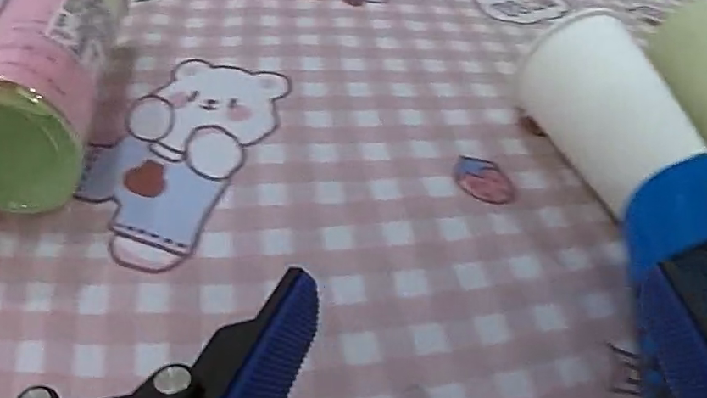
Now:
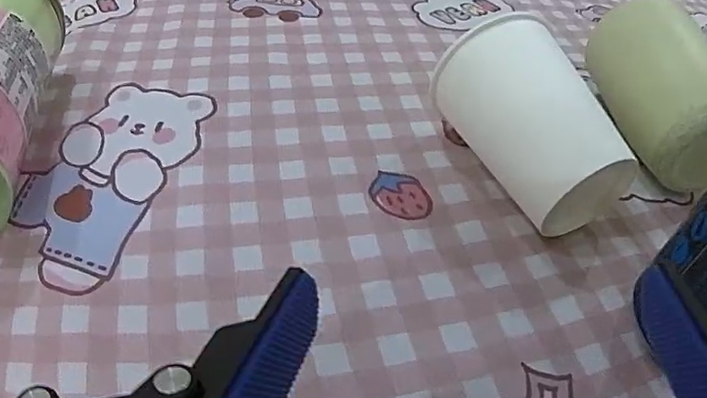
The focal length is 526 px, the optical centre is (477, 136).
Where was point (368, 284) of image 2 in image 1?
[459, 265]
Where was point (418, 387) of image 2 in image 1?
[513, 365]
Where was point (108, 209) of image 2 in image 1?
[183, 184]
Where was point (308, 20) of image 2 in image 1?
[374, 6]
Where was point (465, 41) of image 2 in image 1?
[551, 33]
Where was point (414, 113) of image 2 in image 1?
[489, 101]
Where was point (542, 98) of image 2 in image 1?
[626, 90]
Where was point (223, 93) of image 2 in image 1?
[295, 73]
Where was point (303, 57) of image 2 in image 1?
[372, 41]
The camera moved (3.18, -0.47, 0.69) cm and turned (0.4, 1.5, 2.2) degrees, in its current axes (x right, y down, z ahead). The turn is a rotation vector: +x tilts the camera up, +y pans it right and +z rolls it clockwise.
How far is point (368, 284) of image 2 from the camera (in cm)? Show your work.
Match in image 1: (459, 265)
Lens distortion: too large to triangulate
Depth ≈ 19.3 cm
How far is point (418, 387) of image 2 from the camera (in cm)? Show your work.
Match in image 1: (513, 365)
Lens distortion: too large to triangulate
Depth ≈ 16.4 cm
